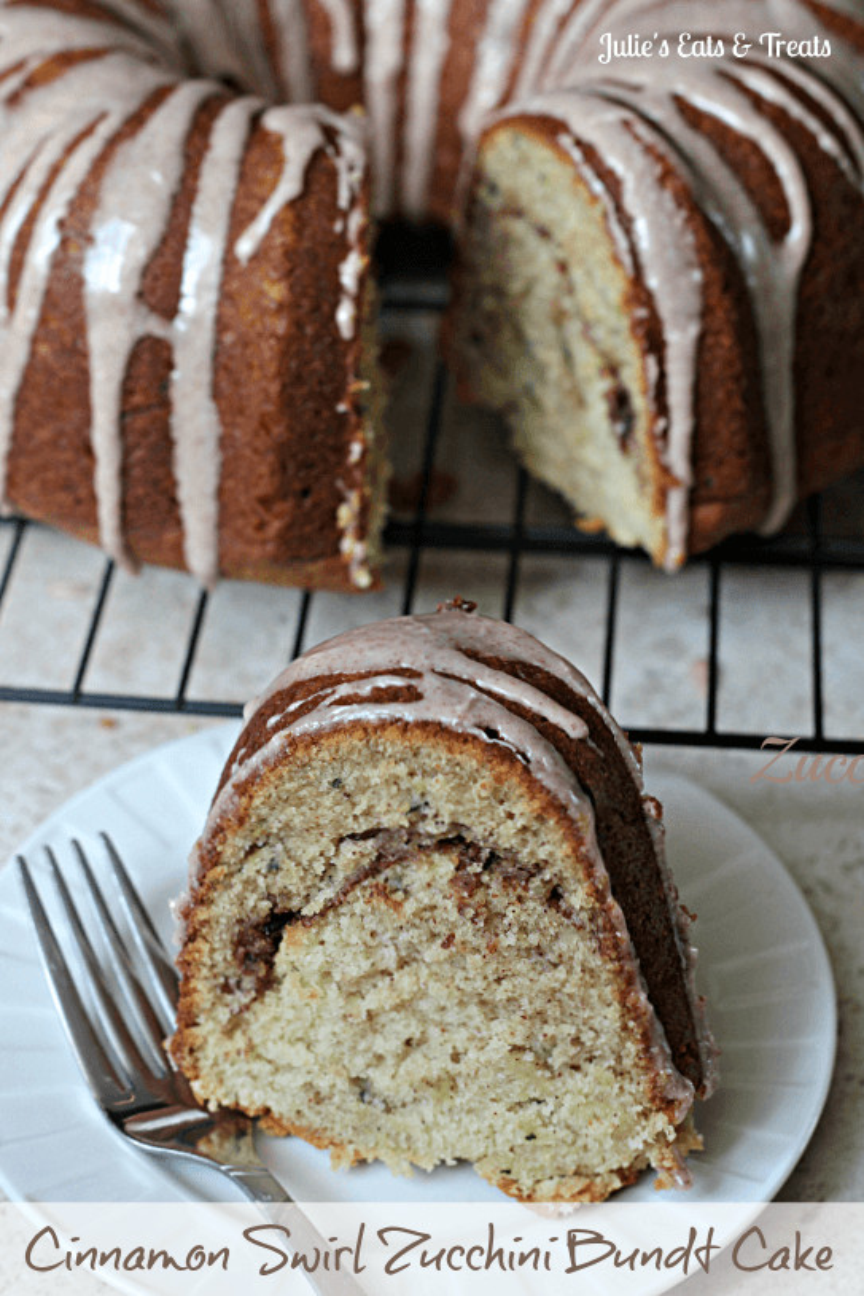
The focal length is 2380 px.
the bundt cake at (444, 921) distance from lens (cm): 36.3
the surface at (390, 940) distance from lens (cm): 36.7
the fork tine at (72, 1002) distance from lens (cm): 38.8
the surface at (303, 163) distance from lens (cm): 45.0
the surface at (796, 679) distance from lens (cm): 49.2
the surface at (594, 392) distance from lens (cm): 49.4
